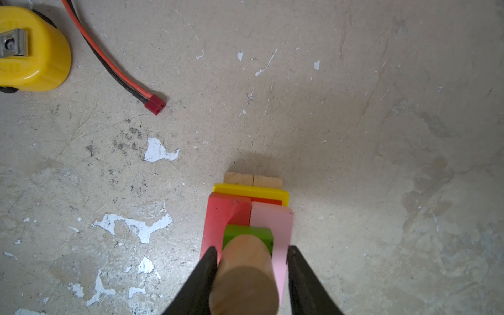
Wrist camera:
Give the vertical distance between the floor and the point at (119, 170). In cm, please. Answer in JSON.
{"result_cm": 0.0}

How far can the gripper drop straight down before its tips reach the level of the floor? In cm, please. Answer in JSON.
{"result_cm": 6.8}

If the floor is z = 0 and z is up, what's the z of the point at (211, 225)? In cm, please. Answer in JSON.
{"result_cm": 4.5}

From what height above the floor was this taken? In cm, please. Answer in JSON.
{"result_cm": 16.3}

